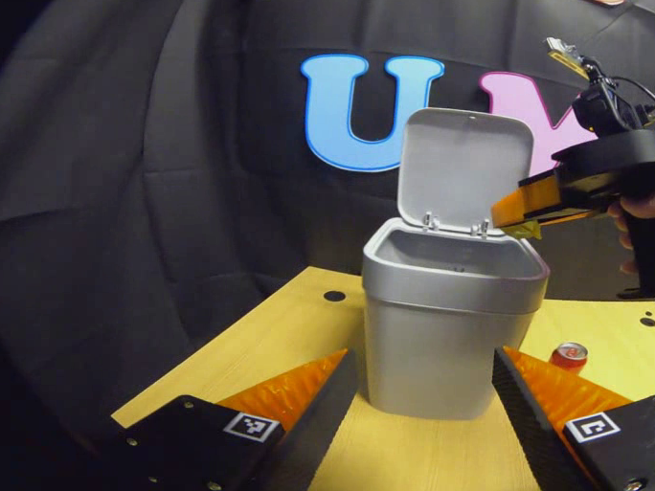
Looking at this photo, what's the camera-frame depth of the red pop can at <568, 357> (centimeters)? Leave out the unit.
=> 33
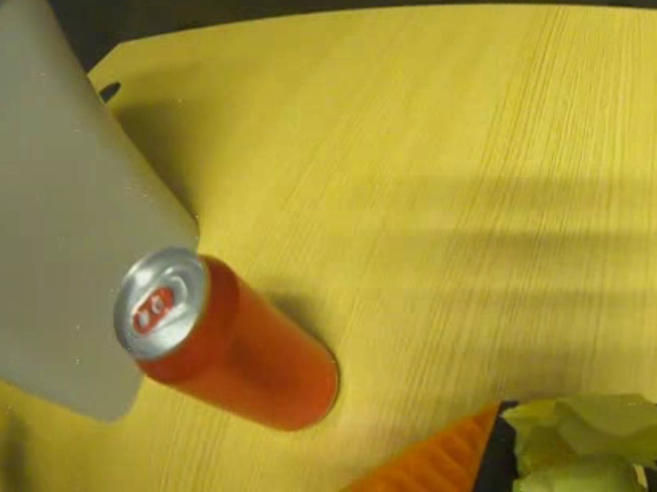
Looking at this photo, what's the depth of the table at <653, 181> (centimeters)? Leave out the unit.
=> 25
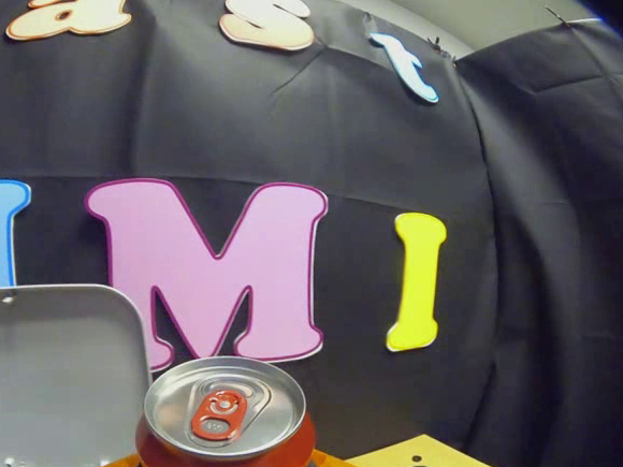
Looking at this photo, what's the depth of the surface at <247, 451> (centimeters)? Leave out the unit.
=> 8
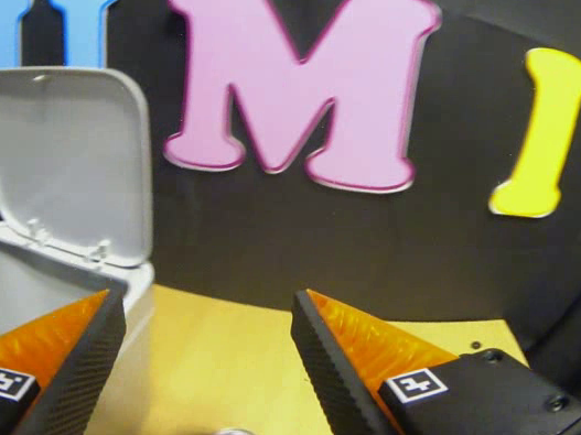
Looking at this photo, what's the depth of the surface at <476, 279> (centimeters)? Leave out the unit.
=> 58
